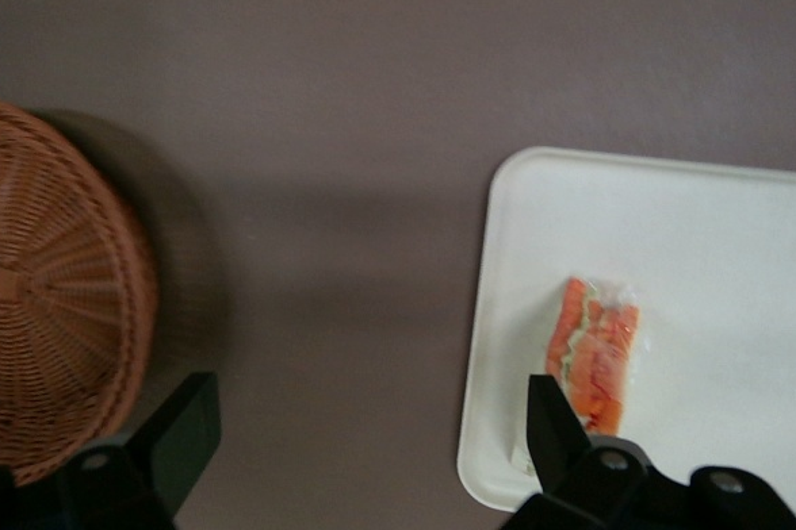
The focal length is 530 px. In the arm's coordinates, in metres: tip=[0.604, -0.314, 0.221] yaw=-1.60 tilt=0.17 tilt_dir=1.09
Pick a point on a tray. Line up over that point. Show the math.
Tray: at (712, 245)
Going straight down, the gripper lands at: (443, 257)
Error right in the picture ≈ 0.180 m
Error up in the picture ≈ 0.011 m
Picture right, in the arm's axes = (cos(yaw), sin(yaw)) = (cos(-1.60), sin(-1.60)) = (-0.029, -1.000)
Picture up, in the arm's axes = (-sin(yaw), cos(yaw)) = (1.000, -0.029)
Move = error right × picture right + error up × picture up = 0.180 × (-0.029, -1.000) + 0.011 × (1.000, -0.029) = (0.006, -0.180) m
Target = tip + move = (0.604, -0.314) + (0.006, -0.180) = (0.610, -0.494) m
Distance to move = √(0.006² + (-0.180)²) = 0.180 m
Lined up before moving (within 0.02 m)? 0.180 ≥ 0.02, so no
